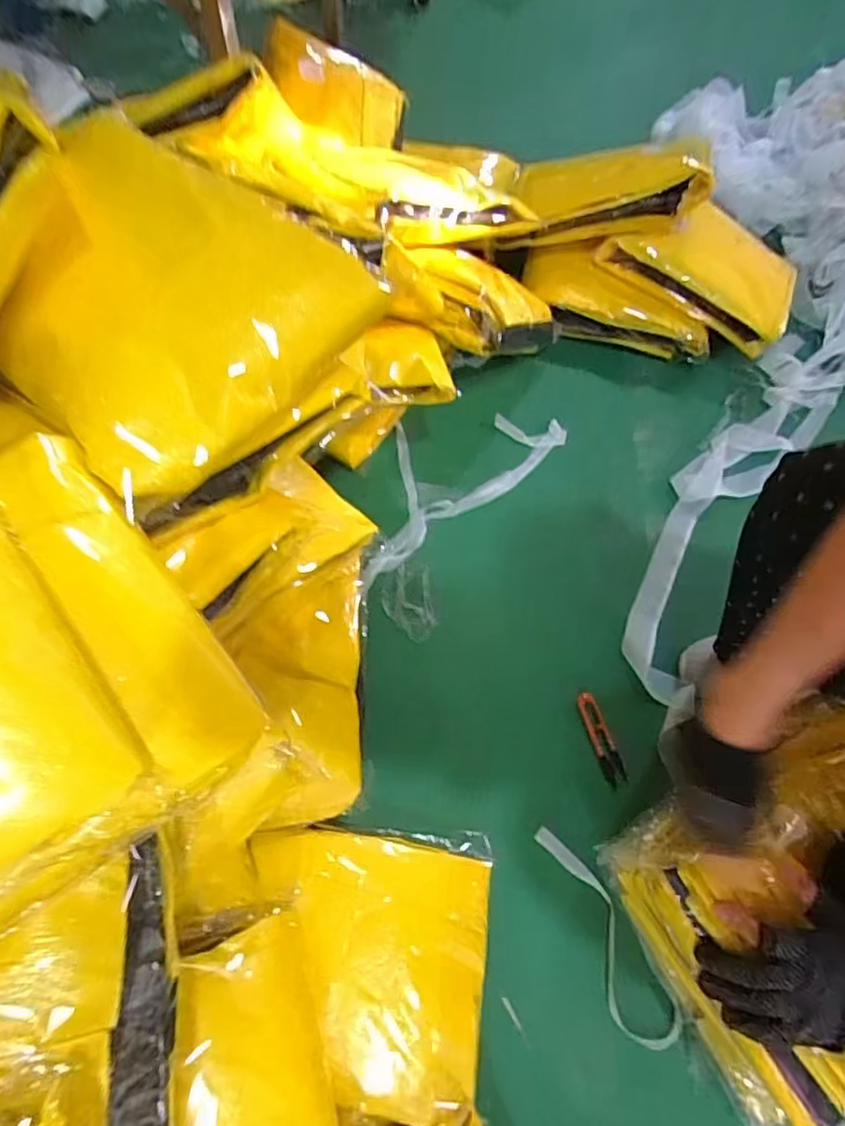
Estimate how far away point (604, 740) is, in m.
0.760
